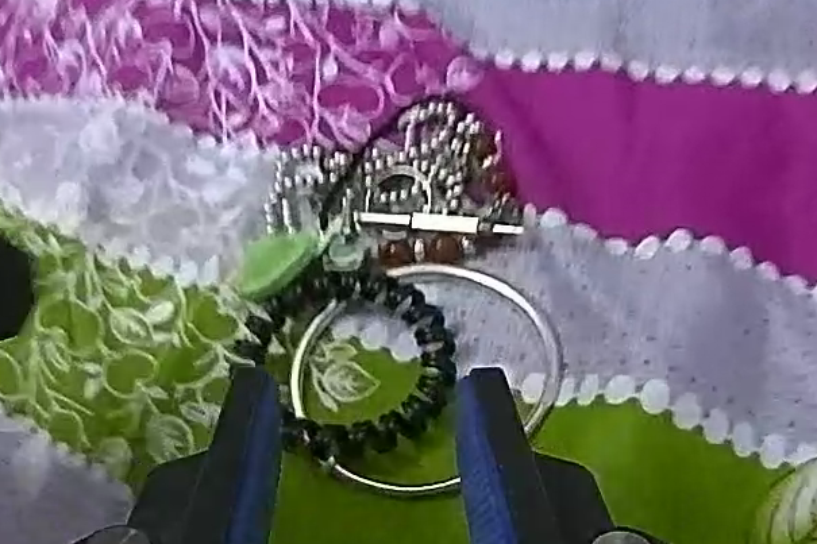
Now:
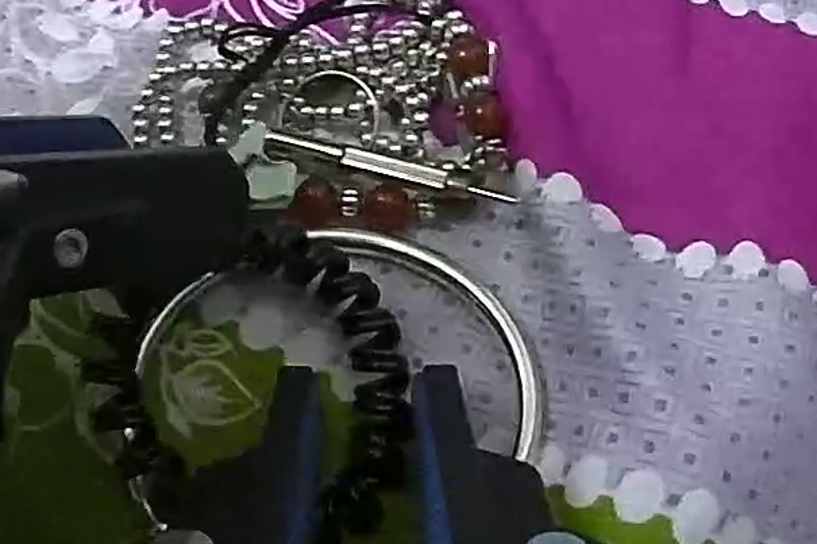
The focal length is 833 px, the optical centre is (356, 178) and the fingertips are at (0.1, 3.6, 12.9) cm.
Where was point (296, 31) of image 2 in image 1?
[368, 147]
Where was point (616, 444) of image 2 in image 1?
[605, 366]
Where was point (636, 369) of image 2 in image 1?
[616, 321]
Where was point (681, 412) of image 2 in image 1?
[648, 343]
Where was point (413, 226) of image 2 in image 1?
[462, 258]
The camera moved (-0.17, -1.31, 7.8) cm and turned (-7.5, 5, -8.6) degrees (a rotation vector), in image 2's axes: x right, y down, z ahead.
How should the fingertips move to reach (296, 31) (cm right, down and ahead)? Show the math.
Match in image 1: (368, 147)
Lens distortion: too large to triangulate
Depth by eye ≈ 15.3 cm
Right of the camera = (x - centre x) · depth / focal length = (296 - 356) · 15.3 / 833 = -1.1 cm
Down from the camera = (y - centre y) · depth / focal length = (31 - 178) · 15.3 / 833 = -2.7 cm
From the fingertips = (right, down, depth) - fingertips = (-1.1, -2.7, 15.3) - (0.1, 3.6, 12.9) = (-1.2, -6.3, 2.4) cm
Between the fingers? no
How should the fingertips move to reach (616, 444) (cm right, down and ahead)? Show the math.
Match in image 1: (605, 366)
Lens distortion: large, but it has little effect on this depth
With the camera's turn undone = (605, 366) rotated by (7.5, -5, 8.6) degrees = (502, 280)
Parallax in y = 280 - 444 = -164 px
Pixels from centre = 280 - 178 = 102 px
Depth = (focal length · move down - pixels from centre · move ahead) / parallax = (833 · (-1.31) - 102 · 7.8) / (-164) = (-1091.23 - 795.6) / (-164) = -1886.83 / (-164) = 11.5 cm
Right of the camera ≈ 3.9 cm
Down from the camera ≈ 4.0 cm
From the fingertips = (right, down, depth) - fingertips = (3.9, 4.0, 11.5) - (0.1, 3.6, 12.9) = (3.8, 0.4, -1.4) cm
Between the fingers? maybe
